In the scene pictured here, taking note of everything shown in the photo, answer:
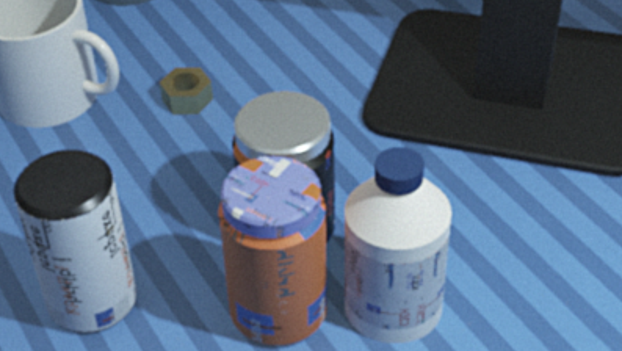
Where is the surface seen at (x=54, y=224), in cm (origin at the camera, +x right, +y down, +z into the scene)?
(-16.2, 3.1, 70.2)

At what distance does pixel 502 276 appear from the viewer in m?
0.814

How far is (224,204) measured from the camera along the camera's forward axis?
702 mm

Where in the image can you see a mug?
[43, 63]

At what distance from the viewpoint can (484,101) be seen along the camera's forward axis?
3.074ft

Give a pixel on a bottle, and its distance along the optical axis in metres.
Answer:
(395,249), 0.708 metres

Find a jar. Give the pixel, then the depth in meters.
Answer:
(274, 249), 0.699 meters

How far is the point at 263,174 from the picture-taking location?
718mm

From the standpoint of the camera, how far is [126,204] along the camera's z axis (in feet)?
2.870

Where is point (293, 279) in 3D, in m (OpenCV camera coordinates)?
(-0.011, 0.067, 0.722)

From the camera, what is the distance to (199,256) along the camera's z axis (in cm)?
83.3

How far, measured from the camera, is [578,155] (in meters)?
0.887

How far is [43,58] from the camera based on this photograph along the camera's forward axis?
35.38 inches
